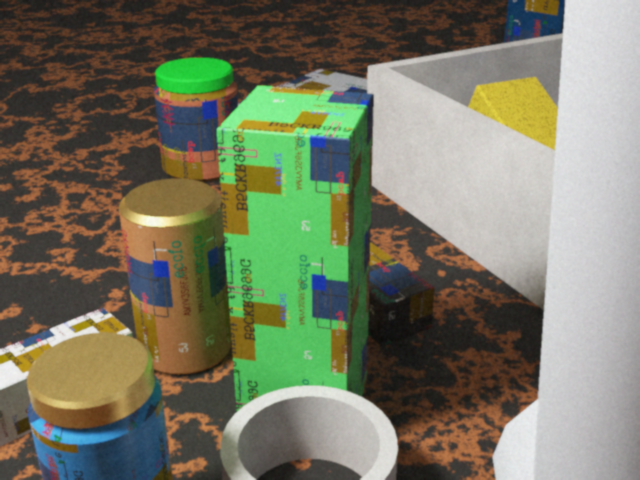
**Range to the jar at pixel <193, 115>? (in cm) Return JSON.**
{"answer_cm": 80.5}

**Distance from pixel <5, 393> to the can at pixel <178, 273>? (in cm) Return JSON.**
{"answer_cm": 12.5}

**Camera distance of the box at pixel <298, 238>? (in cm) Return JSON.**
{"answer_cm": 43.8}

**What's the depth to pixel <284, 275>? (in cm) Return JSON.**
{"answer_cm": 45.2}

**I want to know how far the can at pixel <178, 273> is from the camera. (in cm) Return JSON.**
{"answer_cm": 52.5}

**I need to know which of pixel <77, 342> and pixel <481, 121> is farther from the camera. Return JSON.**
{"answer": "pixel <481, 121>"}

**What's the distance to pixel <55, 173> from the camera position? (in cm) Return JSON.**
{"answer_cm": 86.8}

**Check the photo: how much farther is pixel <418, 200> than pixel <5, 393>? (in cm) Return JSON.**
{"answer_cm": 26.8}

